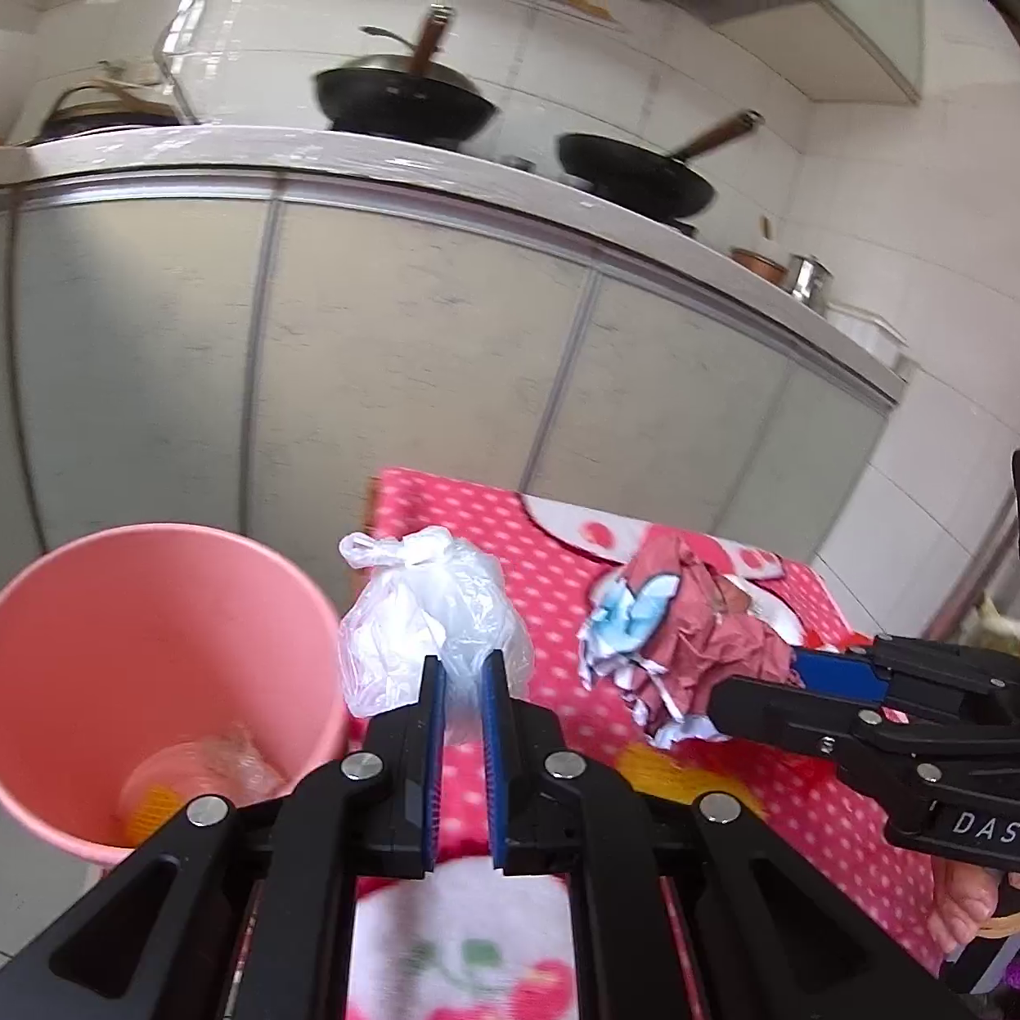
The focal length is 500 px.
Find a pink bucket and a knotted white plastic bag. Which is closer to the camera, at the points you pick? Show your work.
Pink bucket: at (140, 640), depth ≈ 30.6 cm
Knotted white plastic bag: at (435, 595), depth ≈ 12.8 cm
Depths: 12.8 < 30.6
Closer: knotted white plastic bag
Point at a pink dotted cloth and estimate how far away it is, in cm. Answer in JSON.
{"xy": [830, 824], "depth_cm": 21.1}
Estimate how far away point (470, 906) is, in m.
0.16
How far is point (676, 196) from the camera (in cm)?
65.2
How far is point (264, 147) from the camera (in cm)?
38.3
